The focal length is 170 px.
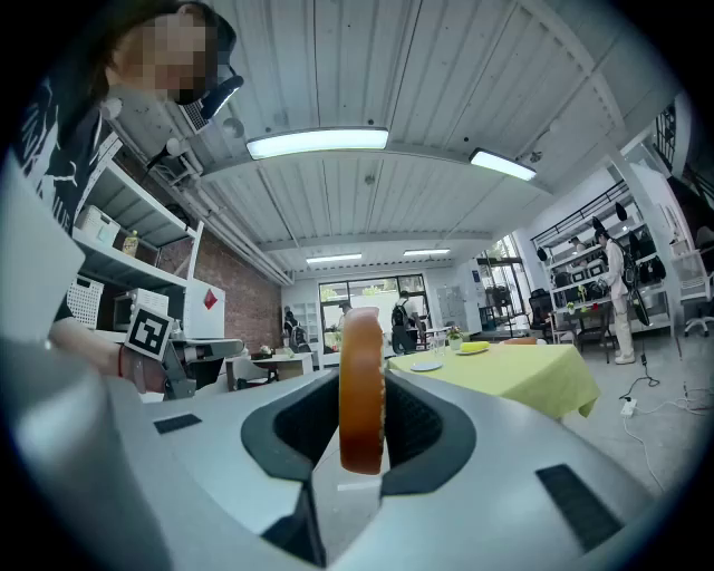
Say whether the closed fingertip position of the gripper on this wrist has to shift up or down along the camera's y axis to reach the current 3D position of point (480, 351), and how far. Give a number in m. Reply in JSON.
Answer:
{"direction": "down", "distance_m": 0.287}

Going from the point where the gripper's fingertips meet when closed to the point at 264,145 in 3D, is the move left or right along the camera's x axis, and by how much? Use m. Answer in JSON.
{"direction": "left", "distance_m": 0.802}

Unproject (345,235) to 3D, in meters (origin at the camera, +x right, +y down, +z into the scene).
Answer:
(-0.300, -1.048, 3.333)

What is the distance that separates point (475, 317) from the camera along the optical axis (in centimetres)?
455.2

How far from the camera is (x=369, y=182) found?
2.074m

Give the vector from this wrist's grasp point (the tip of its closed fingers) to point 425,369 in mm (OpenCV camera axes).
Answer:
(294, 309, 557)

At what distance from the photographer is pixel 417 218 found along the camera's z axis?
9.813 feet

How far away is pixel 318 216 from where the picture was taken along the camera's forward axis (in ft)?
8.893

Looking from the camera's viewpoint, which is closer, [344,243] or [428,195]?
[428,195]

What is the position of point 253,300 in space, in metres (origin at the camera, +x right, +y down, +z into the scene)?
(-2.239, 0.285, 3.189)

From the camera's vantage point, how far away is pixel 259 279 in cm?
353.8

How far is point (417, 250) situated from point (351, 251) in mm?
1577

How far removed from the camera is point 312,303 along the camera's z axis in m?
4.632

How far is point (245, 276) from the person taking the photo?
301.4 centimetres

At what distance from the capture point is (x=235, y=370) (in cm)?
146.8

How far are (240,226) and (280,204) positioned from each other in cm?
96.6

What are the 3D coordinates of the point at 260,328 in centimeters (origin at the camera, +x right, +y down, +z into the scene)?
(-217.7, 90.7, 330.4)

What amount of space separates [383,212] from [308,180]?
1377 millimetres

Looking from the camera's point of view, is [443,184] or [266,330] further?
[266,330]

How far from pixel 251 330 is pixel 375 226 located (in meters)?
3.214

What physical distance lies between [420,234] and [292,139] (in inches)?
119.34

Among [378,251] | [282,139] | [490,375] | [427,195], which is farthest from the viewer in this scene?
[378,251]

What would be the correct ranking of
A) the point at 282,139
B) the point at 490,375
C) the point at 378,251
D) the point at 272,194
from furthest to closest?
the point at 378,251, the point at 272,194, the point at 282,139, the point at 490,375

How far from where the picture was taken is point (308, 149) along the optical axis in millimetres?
1204

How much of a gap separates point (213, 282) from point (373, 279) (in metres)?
3.820

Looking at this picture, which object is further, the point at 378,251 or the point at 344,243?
the point at 378,251

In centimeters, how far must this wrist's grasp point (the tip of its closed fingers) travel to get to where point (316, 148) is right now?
172.5
